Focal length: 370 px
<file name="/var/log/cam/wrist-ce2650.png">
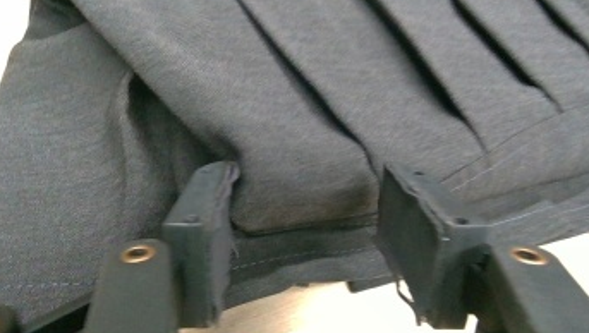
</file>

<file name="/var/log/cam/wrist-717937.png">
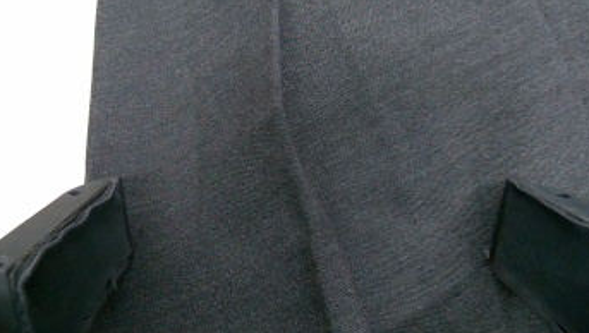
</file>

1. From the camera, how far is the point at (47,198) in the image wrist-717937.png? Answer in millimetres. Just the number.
101
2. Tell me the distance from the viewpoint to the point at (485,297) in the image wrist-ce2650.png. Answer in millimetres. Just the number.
74
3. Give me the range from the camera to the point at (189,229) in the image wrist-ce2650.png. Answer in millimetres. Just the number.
74
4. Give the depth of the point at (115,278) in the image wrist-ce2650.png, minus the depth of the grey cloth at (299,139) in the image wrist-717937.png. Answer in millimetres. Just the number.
-41
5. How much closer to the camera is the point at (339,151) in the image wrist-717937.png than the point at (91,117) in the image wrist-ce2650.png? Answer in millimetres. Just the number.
34
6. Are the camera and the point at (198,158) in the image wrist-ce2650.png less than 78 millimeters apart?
Nope.
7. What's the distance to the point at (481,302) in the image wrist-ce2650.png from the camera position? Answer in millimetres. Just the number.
75
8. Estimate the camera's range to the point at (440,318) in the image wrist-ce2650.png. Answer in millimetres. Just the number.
82
